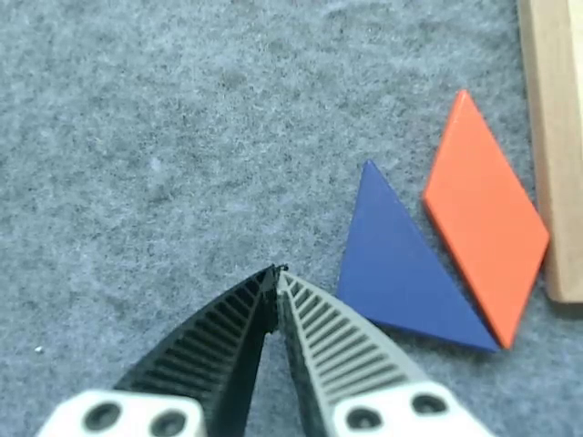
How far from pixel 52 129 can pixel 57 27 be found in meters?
0.037

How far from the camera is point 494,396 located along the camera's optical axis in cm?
12.0

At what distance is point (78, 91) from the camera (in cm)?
14.5

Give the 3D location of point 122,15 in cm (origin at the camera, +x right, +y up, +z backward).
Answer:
(-5.9, 7.1, -14.4)

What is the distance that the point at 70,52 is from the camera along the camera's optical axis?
0.480 ft

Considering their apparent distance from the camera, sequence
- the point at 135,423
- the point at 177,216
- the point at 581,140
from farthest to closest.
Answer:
1. the point at 177,216
2. the point at 581,140
3. the point at 135,423

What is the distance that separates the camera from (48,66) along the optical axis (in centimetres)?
14.7

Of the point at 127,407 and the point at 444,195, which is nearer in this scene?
the point at 127,407

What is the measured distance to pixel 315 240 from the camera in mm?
130

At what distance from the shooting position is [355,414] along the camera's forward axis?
0.236 ft

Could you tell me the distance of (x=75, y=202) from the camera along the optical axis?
0.469ft

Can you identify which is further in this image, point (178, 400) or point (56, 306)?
point (56, 306)

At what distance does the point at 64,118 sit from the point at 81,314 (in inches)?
2.69

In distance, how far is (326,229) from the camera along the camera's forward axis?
0.130m

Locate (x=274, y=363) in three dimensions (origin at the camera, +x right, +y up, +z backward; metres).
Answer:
(-0.005, -0.046, -0.130)

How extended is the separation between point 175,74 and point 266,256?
0.227ft

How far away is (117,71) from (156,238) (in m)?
0.060

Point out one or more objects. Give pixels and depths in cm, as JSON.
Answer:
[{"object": "navy triangle", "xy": [392, 259], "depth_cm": 11.8}, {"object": "orange parallelogram", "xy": [482, 219], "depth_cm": 11.5}]
